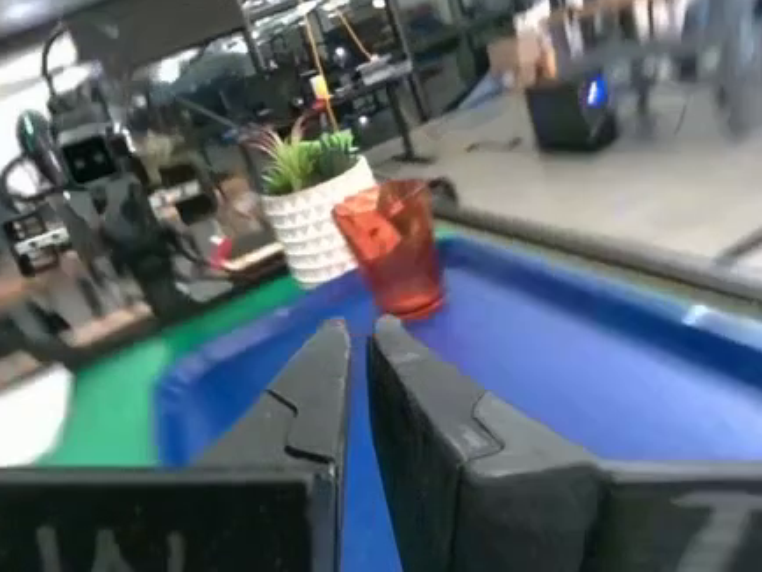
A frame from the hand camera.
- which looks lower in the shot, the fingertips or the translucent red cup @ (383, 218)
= the fingertips
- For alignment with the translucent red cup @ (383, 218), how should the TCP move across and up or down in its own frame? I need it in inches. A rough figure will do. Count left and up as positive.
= [-2, -4]
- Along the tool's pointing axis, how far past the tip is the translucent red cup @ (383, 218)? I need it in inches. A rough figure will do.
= 17
